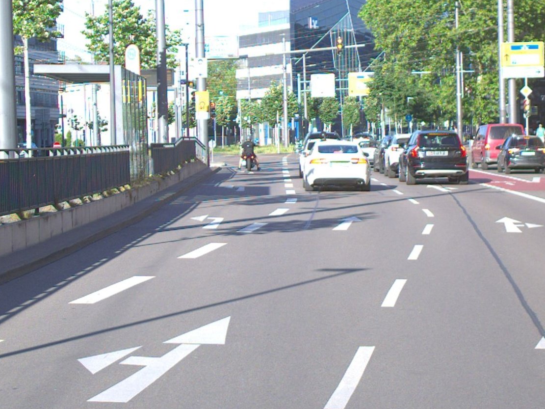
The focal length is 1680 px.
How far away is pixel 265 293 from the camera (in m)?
17.9

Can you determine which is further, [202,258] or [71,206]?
[71,206]

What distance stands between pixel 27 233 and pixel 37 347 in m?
8.33

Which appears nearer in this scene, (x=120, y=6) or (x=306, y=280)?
(x=306, y=280)

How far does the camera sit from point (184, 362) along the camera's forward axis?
12.6 meters

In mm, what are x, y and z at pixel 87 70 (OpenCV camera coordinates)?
(-4100, -2945, 37047)

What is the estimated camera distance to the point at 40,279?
19708mm

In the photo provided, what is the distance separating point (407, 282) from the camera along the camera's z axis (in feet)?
63.7

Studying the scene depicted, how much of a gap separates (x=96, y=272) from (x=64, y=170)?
500 centimetres

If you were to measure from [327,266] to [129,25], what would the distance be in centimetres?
2882

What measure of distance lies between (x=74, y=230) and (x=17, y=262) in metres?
4.64

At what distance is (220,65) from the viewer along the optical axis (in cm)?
7844

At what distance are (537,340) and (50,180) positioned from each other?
1164 centimetres

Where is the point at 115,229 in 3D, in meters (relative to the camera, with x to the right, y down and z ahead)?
(-2.58, 0.40, 27.48)

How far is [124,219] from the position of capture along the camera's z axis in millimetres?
30675

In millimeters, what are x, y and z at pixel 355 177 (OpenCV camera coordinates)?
(2338, -763, 47365)

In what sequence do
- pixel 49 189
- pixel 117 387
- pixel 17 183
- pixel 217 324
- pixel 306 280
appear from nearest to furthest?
pixel 117 387 < pixel 217 324 < pixel 306 280 < pixel 17 183 < pixel 49 189

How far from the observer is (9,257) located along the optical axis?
20.5 meters

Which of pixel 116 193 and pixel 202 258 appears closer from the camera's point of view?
pixel 202 258

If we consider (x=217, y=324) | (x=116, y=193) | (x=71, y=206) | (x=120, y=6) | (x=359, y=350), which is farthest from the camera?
(x=120, y=6)

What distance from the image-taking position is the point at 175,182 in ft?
145

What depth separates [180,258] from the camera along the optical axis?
23.1 meters

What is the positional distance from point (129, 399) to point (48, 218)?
1314 cm
